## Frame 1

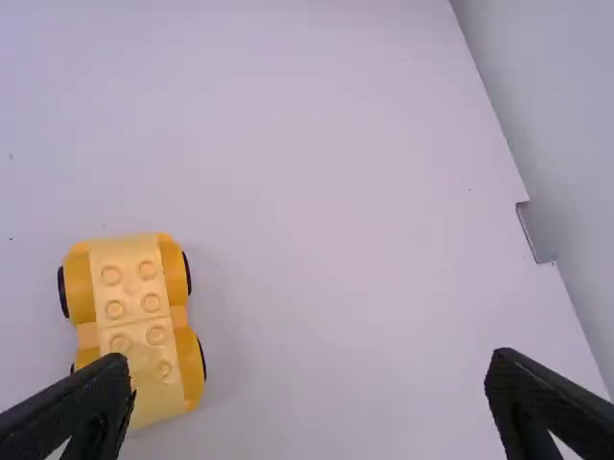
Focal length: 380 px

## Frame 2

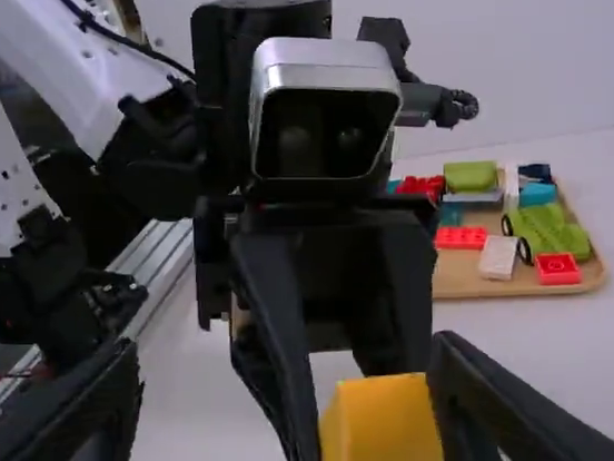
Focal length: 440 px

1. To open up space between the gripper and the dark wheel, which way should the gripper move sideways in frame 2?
left
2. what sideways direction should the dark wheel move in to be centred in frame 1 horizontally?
right
